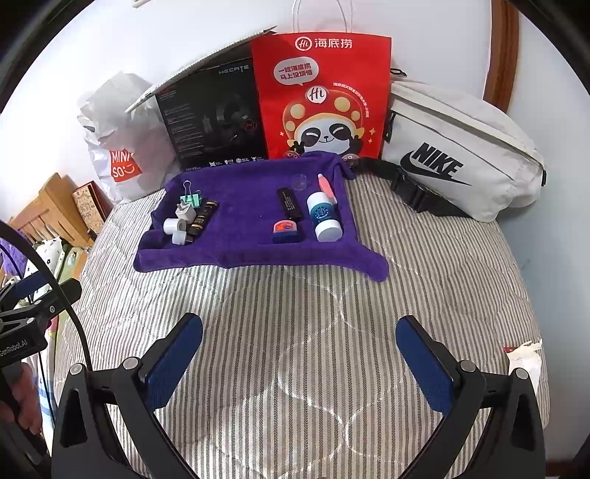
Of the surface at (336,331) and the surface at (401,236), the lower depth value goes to the surface at (336,331).
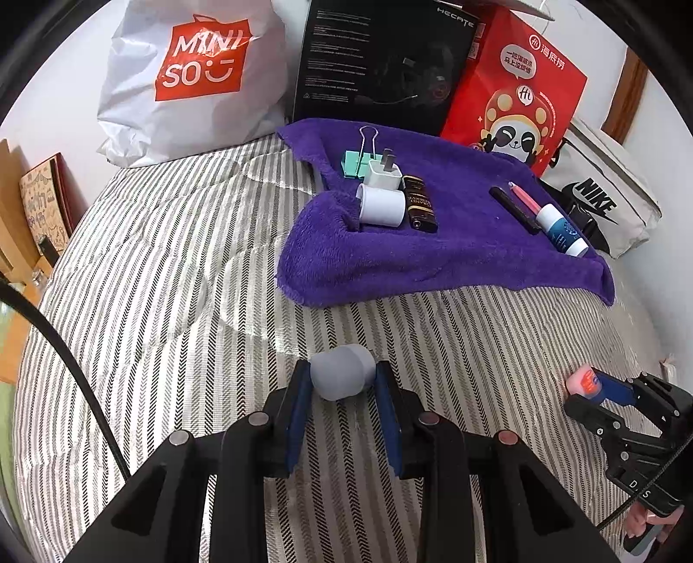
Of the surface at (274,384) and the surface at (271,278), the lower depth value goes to the surface at (274,384).
